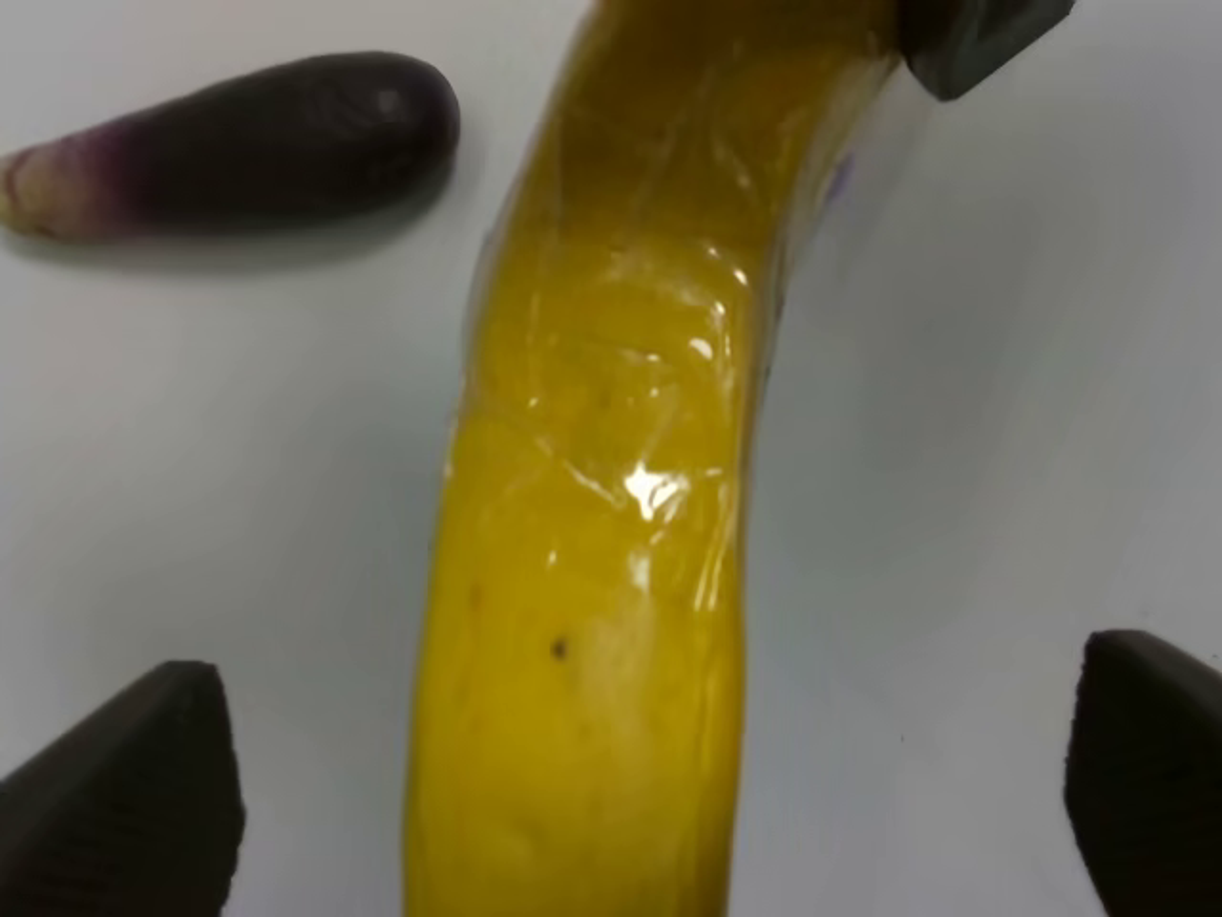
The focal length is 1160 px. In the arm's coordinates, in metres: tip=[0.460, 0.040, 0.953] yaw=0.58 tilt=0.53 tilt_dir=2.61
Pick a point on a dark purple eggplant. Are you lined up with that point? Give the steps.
Dark purple eggplant: at (251, 144)
Spot straight below the gripper: (821, 599)
Gap right in the picture ≈ -0.139 m
Gap up in the picture ≈ 0.125 m
Picture right, in the arm's axes = (cos(yaw), sin(yaw)) = (cos(0.58), sin(0.58)) = (0.836, 0.548)
Picture up, in the arm's axes = (-sin(yaw), cos(yaw)) = (-0.548, 0.836)
Move = gap right × picture right + gap up × picture up = -0.139 × (0.836, 0.548) + 0.125 × (-0.548, 0.836) = (-0.185, 0.028) m
Goal = tip + move = (0.460, 0.040) + (-0.185, 0.028) = (0.275, 0.068) m
Distance to move = √((-0.185)² + 0.028²) = 0.187 m
Lined up (within 0.02 m)? 0.187 ≥ 0.02, so no
